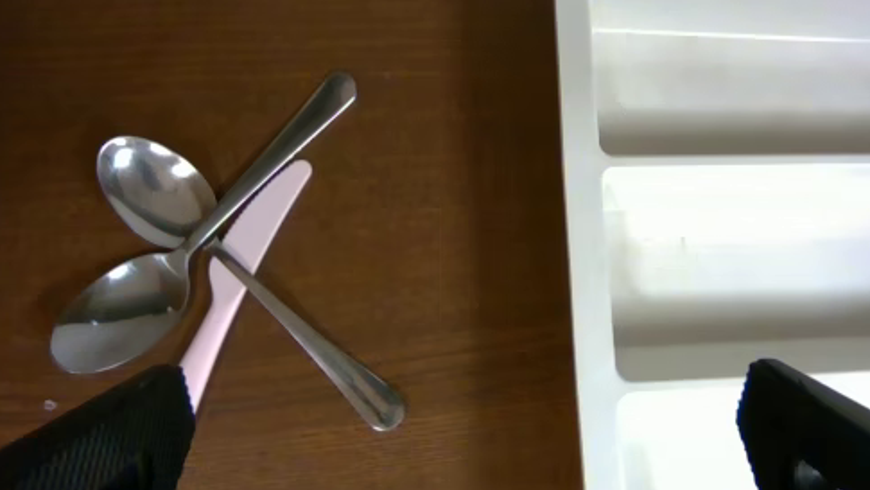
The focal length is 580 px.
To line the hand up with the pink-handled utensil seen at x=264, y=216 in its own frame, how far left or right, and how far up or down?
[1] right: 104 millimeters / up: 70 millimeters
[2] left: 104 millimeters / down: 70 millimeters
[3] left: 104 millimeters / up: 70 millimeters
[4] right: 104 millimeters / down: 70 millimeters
[2] left: 104 millimeters / down: 70 millimeters
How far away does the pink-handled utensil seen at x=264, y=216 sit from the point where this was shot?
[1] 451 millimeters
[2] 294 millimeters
[2] 294 millimeters
